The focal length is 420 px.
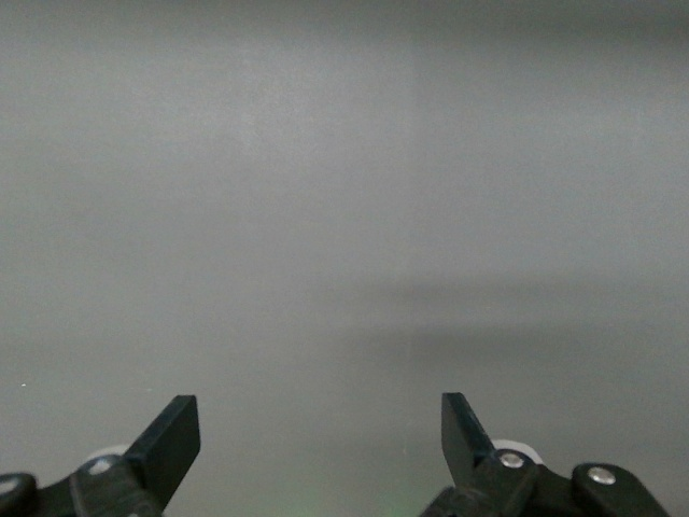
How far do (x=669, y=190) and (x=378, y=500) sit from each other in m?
0.60

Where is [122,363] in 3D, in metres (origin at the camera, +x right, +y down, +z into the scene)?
(-0.327, 0.146, 0.601)

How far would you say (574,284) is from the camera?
56.4cm

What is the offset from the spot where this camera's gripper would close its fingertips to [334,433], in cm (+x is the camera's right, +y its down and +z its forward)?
(-1.0, 19.0, 45.1)

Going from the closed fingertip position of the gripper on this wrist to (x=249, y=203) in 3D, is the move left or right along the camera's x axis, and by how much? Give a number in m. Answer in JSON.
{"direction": "left", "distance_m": 0.120}

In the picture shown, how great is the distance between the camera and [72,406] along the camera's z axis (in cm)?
61.6

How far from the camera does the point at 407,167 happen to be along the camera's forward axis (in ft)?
1.77

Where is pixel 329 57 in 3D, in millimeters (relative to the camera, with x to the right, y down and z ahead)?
(-22, -255, 516)

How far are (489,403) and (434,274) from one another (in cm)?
21.0

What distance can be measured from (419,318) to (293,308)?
0.17 metres

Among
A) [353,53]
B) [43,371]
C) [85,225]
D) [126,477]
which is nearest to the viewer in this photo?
[126,477]

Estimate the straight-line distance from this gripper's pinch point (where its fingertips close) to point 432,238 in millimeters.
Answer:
422

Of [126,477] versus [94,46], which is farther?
[94,46]

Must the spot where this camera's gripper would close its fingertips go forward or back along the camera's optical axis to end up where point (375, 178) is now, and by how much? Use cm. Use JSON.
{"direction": "forward", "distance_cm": 37.9}

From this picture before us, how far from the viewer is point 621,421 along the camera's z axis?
1.975ft

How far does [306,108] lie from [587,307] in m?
0.46

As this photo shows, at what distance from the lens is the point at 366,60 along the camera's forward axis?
0.52 m

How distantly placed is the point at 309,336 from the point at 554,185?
38.5 centimetres

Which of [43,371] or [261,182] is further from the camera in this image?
[43,371]

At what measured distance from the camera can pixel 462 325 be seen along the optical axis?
1.900ft

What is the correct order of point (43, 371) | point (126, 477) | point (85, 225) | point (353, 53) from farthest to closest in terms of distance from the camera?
1. point (43, 371)
2. point (85, 225)
3. point (353, 53)
4. point (126, 477)

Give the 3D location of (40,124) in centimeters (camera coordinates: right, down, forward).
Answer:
(-40.0, -18.1, 53.9)

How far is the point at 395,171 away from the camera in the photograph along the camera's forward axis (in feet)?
1.77

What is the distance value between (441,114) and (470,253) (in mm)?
184

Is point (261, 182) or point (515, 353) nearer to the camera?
point (261, 182)

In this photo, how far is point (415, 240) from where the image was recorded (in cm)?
55.8

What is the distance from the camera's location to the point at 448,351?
587 millimetres
